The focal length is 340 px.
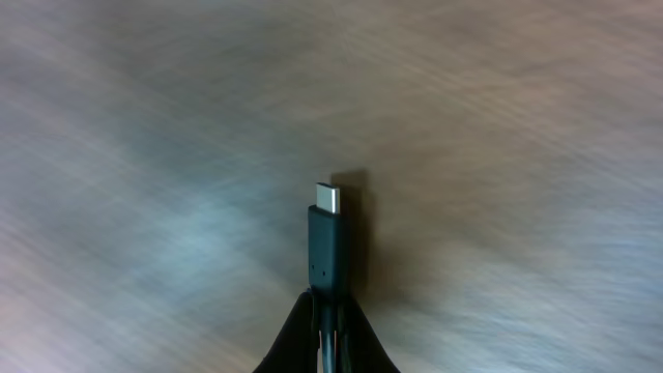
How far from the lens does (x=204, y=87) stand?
0.093m

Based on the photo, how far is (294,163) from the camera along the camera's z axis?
0.299 ft

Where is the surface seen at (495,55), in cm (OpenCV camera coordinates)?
(3.7, -2.8, 7.3)

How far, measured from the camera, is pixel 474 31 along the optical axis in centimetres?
7.3

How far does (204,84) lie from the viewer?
0.093m

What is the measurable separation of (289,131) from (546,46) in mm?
61

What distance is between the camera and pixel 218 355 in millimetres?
115

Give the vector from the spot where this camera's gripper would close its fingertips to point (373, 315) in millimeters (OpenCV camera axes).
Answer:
(13, 2, 1)

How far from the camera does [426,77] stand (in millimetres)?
78

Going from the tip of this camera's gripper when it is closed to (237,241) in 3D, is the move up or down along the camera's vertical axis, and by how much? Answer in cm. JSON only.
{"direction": "up", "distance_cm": 1.8}

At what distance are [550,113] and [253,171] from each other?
0.243ft

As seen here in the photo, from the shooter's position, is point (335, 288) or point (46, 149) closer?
point (335, 288)

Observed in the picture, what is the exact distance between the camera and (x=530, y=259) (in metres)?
0.081

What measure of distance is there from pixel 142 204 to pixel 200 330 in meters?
0.047

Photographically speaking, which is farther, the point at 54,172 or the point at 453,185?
the point at 54,172

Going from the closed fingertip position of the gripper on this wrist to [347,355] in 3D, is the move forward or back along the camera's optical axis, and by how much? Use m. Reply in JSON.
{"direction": "back", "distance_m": 0.034}

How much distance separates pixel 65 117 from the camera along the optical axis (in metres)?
0.109

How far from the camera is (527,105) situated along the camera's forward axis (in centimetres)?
7.4

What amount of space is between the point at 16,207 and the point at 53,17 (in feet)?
0.238

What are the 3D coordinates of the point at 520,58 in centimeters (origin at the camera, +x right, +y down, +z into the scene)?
(4.2, -2.7, 7.2)

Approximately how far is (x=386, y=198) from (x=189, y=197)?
0.060 m

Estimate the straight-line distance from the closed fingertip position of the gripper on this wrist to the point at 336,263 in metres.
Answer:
0.016

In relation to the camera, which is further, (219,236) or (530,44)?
(219,236)

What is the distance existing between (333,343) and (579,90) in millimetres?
83

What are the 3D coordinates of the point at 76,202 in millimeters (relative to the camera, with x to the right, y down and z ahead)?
(-88, 6, 116)
